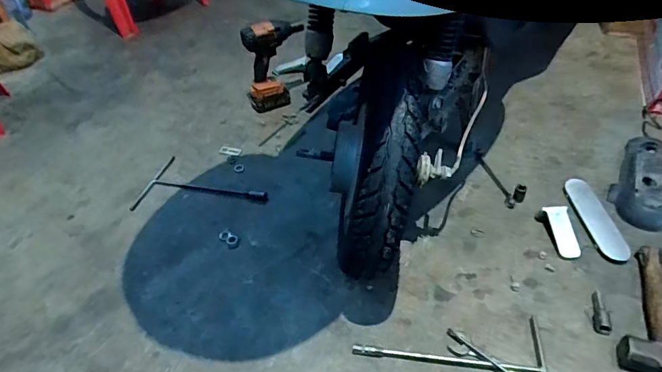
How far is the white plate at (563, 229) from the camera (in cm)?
85.7
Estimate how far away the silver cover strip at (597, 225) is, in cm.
88.7
